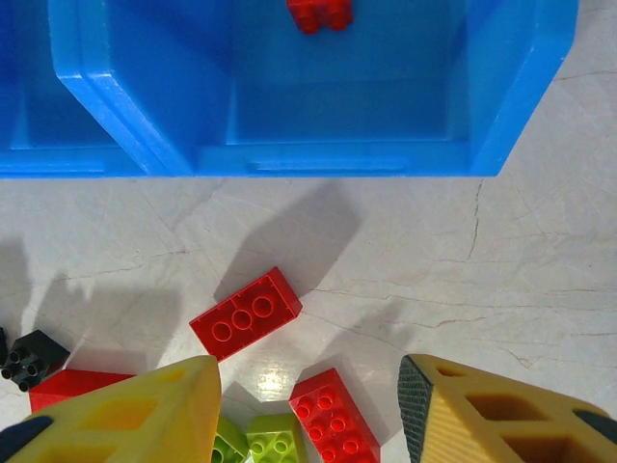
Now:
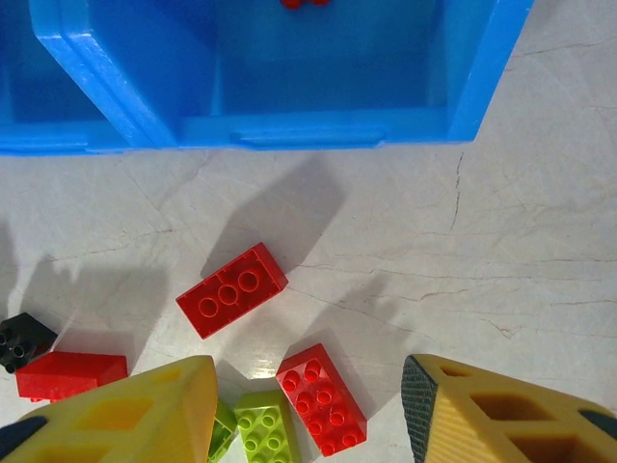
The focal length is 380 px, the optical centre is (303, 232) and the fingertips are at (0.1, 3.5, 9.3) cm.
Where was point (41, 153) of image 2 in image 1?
[56, 176]
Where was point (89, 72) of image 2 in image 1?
[107, 109]
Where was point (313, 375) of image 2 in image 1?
[327, 402]
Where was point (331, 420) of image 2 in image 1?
[344, 447]
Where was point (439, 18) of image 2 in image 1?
[460, 48]
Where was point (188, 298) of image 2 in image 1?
[202, 322]
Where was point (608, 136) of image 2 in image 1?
out of view
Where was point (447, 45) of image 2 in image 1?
[471, 79]
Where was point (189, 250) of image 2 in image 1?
[202, 272]
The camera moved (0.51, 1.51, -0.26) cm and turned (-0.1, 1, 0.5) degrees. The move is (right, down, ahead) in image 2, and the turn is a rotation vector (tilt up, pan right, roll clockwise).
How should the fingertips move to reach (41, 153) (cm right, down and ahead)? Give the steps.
Same point in image 1: (56, 176)
Lens distortion: small
Corrected for the turn = (56, 176) rotated by (0.1, -1, -0.5) degrees = (46, 177)
Shift in y = 177 - 153 = 24 px
Pixels from centre = 177 - 232 = -55 px
Depth = (focal length * move down - pixels from centre * move ahead) / shift = (380 * 1.51 - (-55) * (-0.26)) / 24 = (573.8 - 14.3) / 24 = 559.5 / 24 = 23.3 cm
Right of the camera ≈ -16.3 cm
Down from the camera ≈ -4.9 cm
From the fingertips = (right, down, depth) - fingertips = (-16.3, -4.9, 23.3) - (0.1, 3.5, 9.3) = (-16.4, -8.4, 14.0) cm
Is that point where the fingertips would close? no
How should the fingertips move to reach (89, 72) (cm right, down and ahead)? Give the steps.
Same point in image 1: (107, 109)
Lens distortion: small
Corrected for the turn = (107, 109) rotated by (0.1, -1, -0.5) degrees = (97, 109)
Shift in y = 109 - 72 = 37 px
Pixels from centre = 109 - 232 = -123 px
Depth = (focal length * move down - pixels from centre * move ahead) / shift = (380 * 1.51 - (-123) * (-0.26)) / 37 = (573.8 - 31.98) / 37 = 541.82 / 37 = 14.6 cm
Right of the camera ≈ -8.4 cm
Down from the camera ≈ -6.2 cm
From the fingertips = (right, down, depth) - fingertips = (-8.4, -6.2, 14.6) - (0.1, 3.5, 9.3) = (-8.5, -9.7, 5.3) cm
Is that point where the fingertips would close? no
